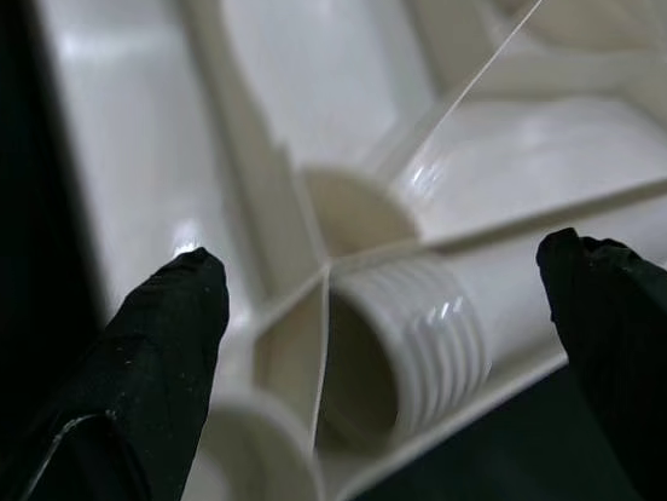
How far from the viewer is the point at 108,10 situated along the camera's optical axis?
0.150 meters

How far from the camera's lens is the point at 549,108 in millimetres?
255

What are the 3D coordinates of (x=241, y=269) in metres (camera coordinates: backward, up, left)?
(-0.145, -0.005, 0.027)

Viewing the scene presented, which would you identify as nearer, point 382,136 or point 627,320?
point 627,320

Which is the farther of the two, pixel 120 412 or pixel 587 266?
pixel 587 266

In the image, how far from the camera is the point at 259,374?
0.133 meters

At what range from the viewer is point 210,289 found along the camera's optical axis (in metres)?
0.092

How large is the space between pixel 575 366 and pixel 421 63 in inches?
6.73

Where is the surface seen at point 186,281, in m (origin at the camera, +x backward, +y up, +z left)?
(-0.084, -0.005, 0.025)

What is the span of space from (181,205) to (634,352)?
0.118 m

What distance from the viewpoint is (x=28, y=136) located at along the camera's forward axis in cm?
13.5

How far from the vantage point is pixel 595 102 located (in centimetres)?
28.6

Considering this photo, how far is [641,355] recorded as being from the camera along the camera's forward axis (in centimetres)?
6.9

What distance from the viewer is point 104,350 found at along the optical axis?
2.58 inches

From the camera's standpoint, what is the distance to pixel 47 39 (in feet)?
0.450

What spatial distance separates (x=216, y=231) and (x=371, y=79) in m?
0.102

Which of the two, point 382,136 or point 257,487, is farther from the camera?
point 382,136

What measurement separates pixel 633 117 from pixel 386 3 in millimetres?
187

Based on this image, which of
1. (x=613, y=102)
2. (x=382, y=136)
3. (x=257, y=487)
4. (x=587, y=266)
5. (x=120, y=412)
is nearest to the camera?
(x=120, y=412)

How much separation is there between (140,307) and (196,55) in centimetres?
11.6

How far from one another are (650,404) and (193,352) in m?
0.067

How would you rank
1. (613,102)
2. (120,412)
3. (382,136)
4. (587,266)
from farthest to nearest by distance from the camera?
1. (613,102)
2. (382,136)
3. (587,266)
4. (120,412)

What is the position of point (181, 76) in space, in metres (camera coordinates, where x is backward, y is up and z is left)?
(-0.157, 0.056, 0.049)
